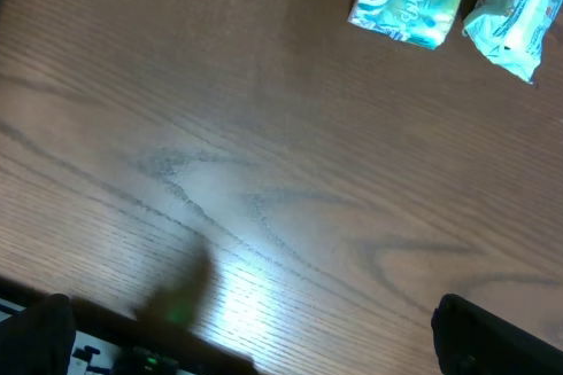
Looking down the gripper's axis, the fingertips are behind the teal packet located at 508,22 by 21.1 centimetres.
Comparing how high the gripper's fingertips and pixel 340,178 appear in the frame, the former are lower.
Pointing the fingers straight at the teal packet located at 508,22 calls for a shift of 18.2 centimetres to the right and 6.1 centimetres up.
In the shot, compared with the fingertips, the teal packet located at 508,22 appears higher.
